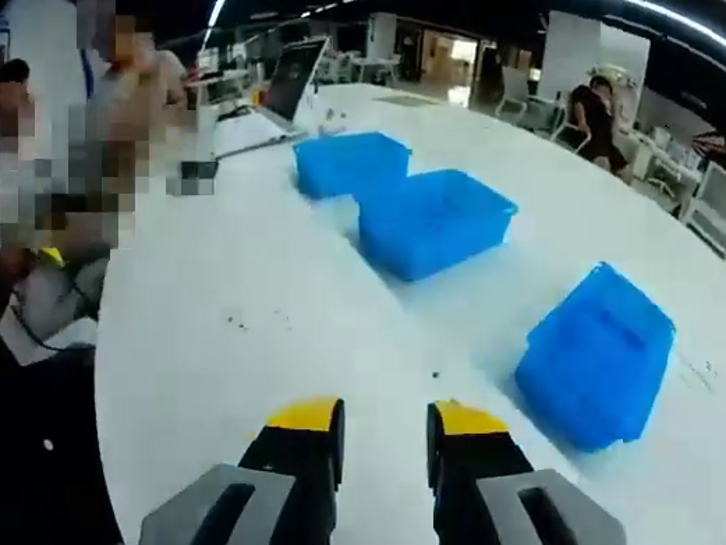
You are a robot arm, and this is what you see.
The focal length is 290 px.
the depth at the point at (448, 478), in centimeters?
approx. 6.4cm

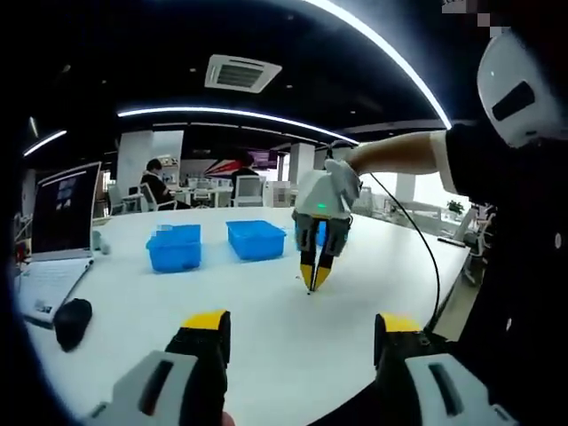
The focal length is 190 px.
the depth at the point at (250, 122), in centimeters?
approx. 421.6cm

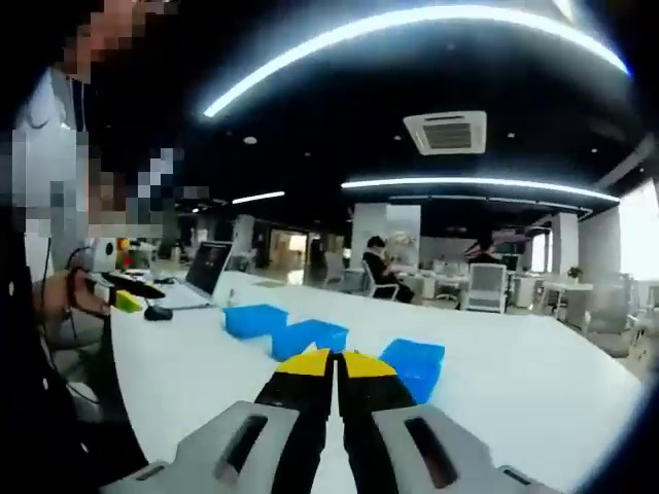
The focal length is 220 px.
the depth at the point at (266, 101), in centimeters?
approx. 201.2cm

